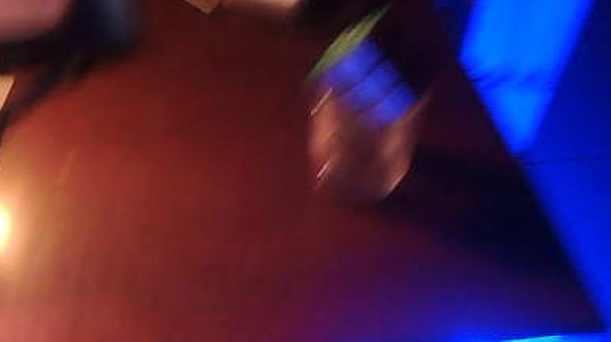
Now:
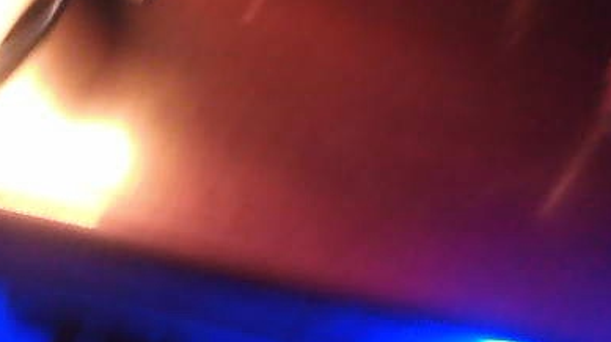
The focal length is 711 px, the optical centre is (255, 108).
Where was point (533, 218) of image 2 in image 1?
[280, 275]
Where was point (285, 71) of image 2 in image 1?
[102, 216]
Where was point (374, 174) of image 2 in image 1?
[178, 279]
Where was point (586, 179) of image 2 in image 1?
[310, 232]
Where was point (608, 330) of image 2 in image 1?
[329, 337]
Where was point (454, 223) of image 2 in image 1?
[233, 297]
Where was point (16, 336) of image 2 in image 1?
out of view
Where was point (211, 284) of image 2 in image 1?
out of view
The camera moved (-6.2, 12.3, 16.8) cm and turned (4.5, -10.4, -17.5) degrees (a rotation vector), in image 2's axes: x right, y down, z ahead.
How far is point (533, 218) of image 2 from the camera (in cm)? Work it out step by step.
Same point in image 1: (280, 275)
Lens distortion: small
Without the rotation = (280, 275) rotated by (-4.5, 10.4, 17.5) degrees = (349, 358)
Parallax in x = 349 − 533 = -184 px
Pixels from centre = 349 − 255 = 94 px
Depth = (focal length × move right − pixels from centre × move ahead) ÷ parallax = (711 × (-6.2) − 94 × 16.8) ÷ (-184) = (-4408.2 − 1579.2) ÷ (-184) = -5987.4 ÷ (-184) = 32.5 cm
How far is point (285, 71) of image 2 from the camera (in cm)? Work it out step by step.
Same point in image 1: (102, 216)
Lens distortion: small
Without the rotation = (102, 216) rotated by (-4.5, 10.4, 17.5) degrees = (197, 238)
Parallax in y = 238 − 71 = 167 px
Pixels from centre = 238 − 108 = 130 px
Depth = (focal length × move down − pixels from centre × move ahead) ÷ parallax = (711 × 12.3 − 130 × 16.8) ÷ 167 = (8745.3 − 2184) ÷ 167 = 6561.3 ÷ 167 = 39.3 cm
